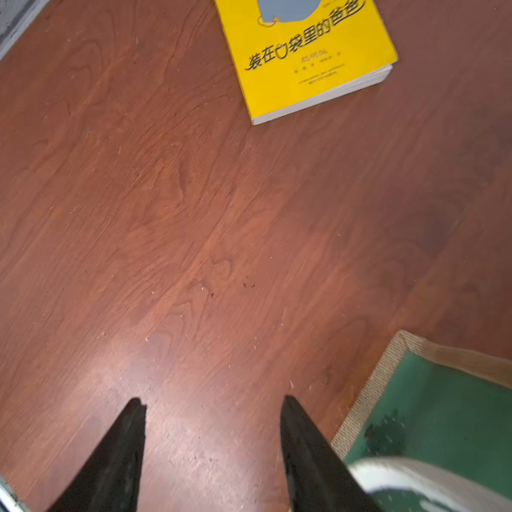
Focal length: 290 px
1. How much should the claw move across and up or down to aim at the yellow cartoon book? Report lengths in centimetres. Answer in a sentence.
The sideways and vertical offset from the gripper's axis to the yellow cartoon book is 8.9 cm to the right and 12.8 cm up.
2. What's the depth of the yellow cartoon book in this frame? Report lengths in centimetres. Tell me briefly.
The yellow cartoon book sits 28.2 cm from the camera.
